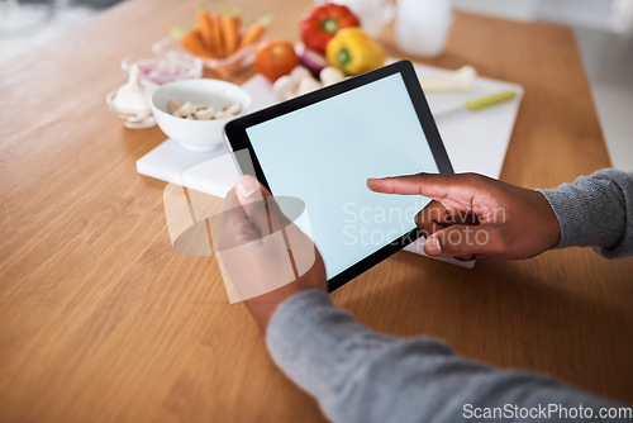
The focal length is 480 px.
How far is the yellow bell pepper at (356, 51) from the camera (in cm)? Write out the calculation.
Edges: (325, 56), (386, 56)
Physical size ≈ 13.1 cm
Size in the image = 386 - 325 = 61 px
Distance = focal length * physical size / size in the image = 480 * 13.1 / 61 = 103.1 cm
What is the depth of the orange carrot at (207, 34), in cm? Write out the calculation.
Edges: (203, 11), (215, 57)
Physical size ≈ 10.4 cm
Size in the image = sqrt((215 - 203)^2 + (57 - 11)^2) = 48 px
Distance = focal length * physical size / size in the image = 480 * 10.4 / 48 = 104.0 cm
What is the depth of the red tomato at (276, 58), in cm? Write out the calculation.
Edges: (255, 69), (294, 46)
Physical size ≈ 9.5 cm
Size in the image = sqrt((294 - 255)^2 + (69 - 46)^2) = 45 px
Distance = focal length * physical size / size in the image = 480 * 9.5 / 45 = 101.3 cm
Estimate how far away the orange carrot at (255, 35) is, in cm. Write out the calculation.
Edges: (239, 44), (268, 23)
Physical size ≈ 8.1 cm
Size in the image = sqrt((268 - 239)^2 + (44 - 23)^2) = 36 px
Distance = focal length * physical size / size in the image = 480 * 8.1 / 36 = 108.0 cm
